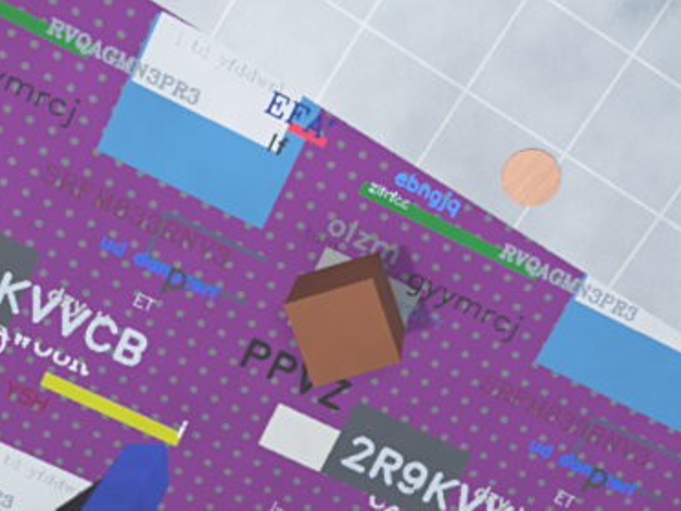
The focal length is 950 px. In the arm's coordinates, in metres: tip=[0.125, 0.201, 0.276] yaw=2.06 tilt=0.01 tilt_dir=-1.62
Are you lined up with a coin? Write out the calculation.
Coin: pixel (531, 176)
Going straight down, the gripper lands at: (450, 142)
Error right in the picture: about 0.032 m
Error up in the picture: about -0.014 m
Picture right, in the arm's axes = (cos(yaw), sin(yaw)) = (cos(2.06), sin(2.06)) = (-0.470, 0.883)
Picture up, in the arm's axes = (-sin(yaw), cos(yaw)) = (-0.883, -0.470)
Move = error right * picture right + error up * picture up = 0.032 * (-0.470, 0.883) + (-0.014) * (-0.883, -0.470) = (-0.003, 0.035) m
Target = tip + move = (0.125, 0.201) + (-0.003, 0.035) = (0.122, 0.236) m
Distance to move = sqrt((-0.003)^2 + 0.035^2) = 0.035 m
Lined up (within 0.02 m)? 0.035 >= 0.02, so no
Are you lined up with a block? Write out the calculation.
Block: pixel (346, 319)
Going straight down, the gripper lands at: (450, 142)
Error right in the picture: about -0.040 m
Error up in the picture: about -0.063 m
Picture right, in the arm's axes = (cos(yaw), sin(yaw)) = (cos(2.06), sin(2.06)) = (-0.470, 0.883)
Picture up, in the arm's axes = (-sin(yaw), cos(yaw)) = (-0.883, -0.470)
Move = error right * picture right + error up * picture up = -0.040 * (-0.470, 0.883) + (-0.063) * (-0.883, -0.470) = (0.074, -0.006) m
Target = tip + move = (0.125, 0.201) + (0.074, -0.006) = (0.199, 0.195) m
Distance to move = sqrt(0.074^2 + (-0.006)^2) = 0.074 m
Lined up (within 0.02 m)? 0.074 >= 0.02, so no
